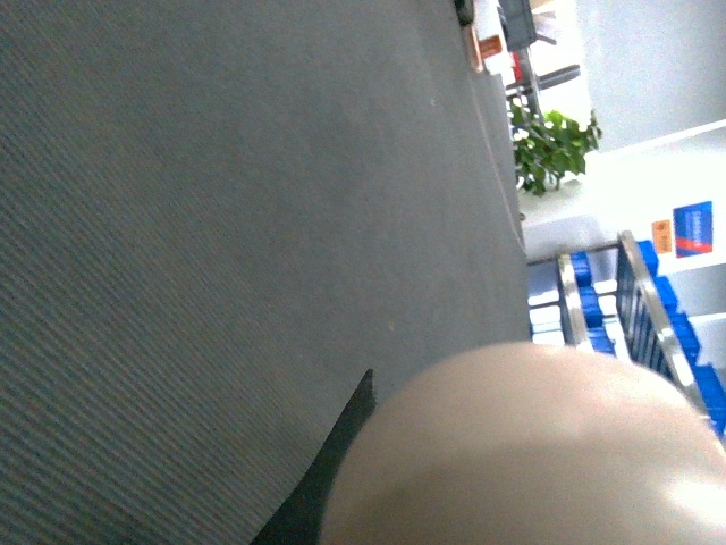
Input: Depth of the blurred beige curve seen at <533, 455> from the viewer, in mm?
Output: It's about 67 millimetres away.
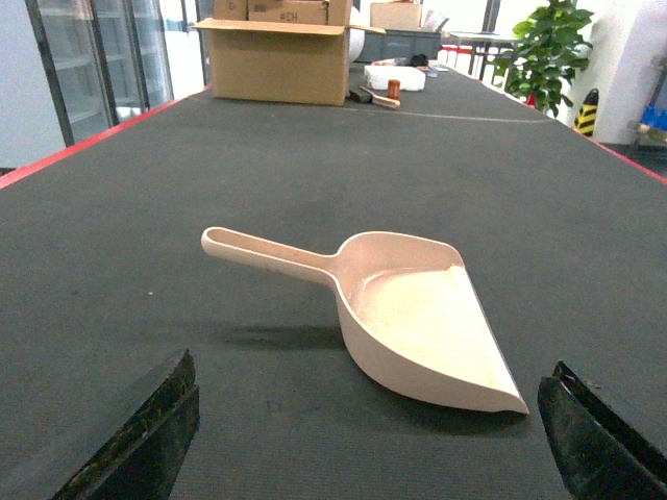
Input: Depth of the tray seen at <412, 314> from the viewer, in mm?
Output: It's about 437 millimetres away.
